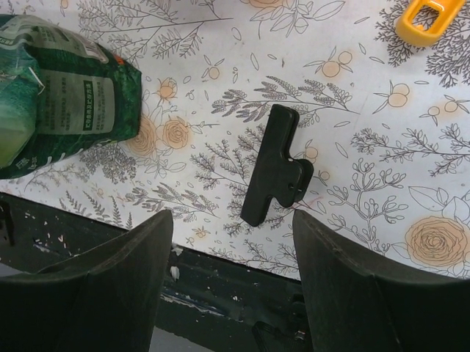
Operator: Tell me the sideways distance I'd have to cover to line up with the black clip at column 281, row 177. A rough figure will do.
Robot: 4 centimetres right
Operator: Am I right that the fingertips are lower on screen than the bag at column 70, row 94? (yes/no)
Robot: Yes
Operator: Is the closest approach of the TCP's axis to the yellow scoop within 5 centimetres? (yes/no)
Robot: No
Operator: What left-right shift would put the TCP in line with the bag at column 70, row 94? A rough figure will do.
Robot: 11 centimetres left
